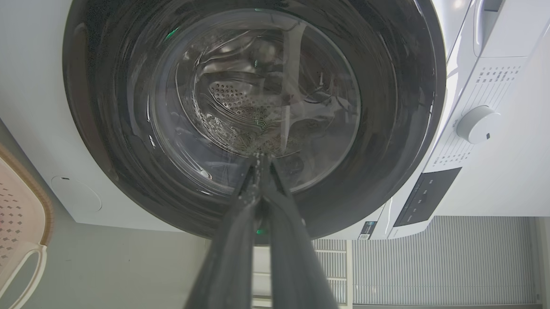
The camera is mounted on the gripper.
Input: Camera-wise, pixel (314, 50) or pixel (56, 169), which is closer? Reply in plain English.
Output: Depth-wise, of pixel (314, 50) and pixel (56, 169), the nearer is pixel (314, 50).
Input: How much distance lies between pixel (313, 44) and pixel (56, 169), point to point? A rough figure will do. Reply in plain English.
Output: The Euclidean distance from pixel (313, 44) to pixel (56, 169) measures 544 millimetres.
Input: Is pixel (127, 98) nearer the camera than pixel (9, 124), or is it the reverse? Reply in plain English.
Output: Comparing how far pixel (127, 98) and pixel (9, 124) are from the camera, the nearer is pixel (127, 98).
Input: Please tell me the depth of pixel (313, 44) as seen from the camera. A rough figure will do. Reply in plain English.
Output: The distance between the lens and pixel (313, 44) is 292 millimetres.
Input: From the camera, how far is pixel (450, 55)? A rough figure will do. Reply in plain English.
Output: Along the camera's viewing axis, pixel (450, 55) is 297 millimetres out.
Input: I'd like the distance from the camera to pixel (323, 124). A rough figure will do. Reply in plain English.
Output: The picture puts pixel (323, 124) at a depth of 380 millimetres.
